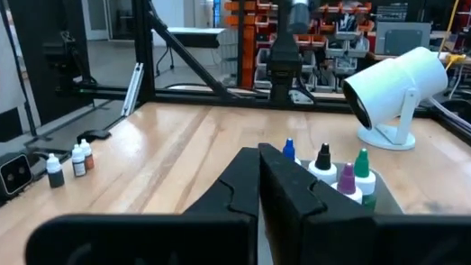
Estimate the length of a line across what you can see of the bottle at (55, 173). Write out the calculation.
Actual size ≈ 5.0 cm
Endpoints: (50, 153), (58, 186)
Size in the image = √((58 − 50)² + (186 − 153)²) = 34 px
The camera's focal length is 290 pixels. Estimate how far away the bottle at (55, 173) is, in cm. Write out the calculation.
Distance = focal length × actual size / size in the image = 290 × 5.0 / 34 = 42.6 cm
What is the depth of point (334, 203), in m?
0.063
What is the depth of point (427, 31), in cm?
201.4
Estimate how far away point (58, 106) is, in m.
2.757
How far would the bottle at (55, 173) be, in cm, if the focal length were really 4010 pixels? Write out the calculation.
Distance = focal length × actual size / size in the image = 4010 × 5.0 / 34 = 589.7 cm
